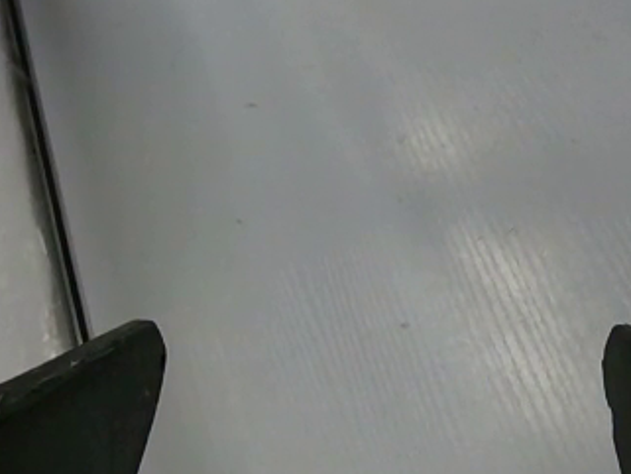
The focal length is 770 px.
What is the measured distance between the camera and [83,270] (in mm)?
391

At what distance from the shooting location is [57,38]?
463 millimetres

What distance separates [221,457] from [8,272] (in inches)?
5.90

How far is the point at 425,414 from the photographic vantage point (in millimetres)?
310

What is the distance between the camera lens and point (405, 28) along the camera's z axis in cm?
39.1

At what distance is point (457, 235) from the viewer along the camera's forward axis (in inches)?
13.26

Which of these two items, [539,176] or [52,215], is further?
[52,215]

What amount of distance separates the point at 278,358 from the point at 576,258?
0.136 meters

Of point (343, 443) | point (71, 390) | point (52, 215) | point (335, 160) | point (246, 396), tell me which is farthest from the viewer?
point (52, 215)

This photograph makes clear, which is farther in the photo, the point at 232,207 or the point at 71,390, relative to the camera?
the point at 232,207

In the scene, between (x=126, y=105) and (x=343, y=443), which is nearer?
(x=343, y=443)

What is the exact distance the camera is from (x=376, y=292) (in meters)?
0.338

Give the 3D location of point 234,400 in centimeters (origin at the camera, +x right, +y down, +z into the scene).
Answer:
(-3.4, 7.1, 33.9)

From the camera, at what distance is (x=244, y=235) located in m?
0.371

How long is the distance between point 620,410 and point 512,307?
0.608 ft

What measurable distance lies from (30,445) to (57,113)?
36.2 centimetres

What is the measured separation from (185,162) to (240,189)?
3.7 centimetres

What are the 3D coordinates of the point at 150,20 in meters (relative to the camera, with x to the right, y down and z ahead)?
(-0.091, -0.121, 0.447)

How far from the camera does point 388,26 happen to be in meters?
0.395

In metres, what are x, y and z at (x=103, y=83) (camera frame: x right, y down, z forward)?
(-0.115, -0.084, 0.439)

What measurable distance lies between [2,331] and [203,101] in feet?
0.489

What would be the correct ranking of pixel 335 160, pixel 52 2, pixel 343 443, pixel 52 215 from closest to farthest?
pixel 343 443
pixel 335 160
pixel 52 215
pixel 52 2

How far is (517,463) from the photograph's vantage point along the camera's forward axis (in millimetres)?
291
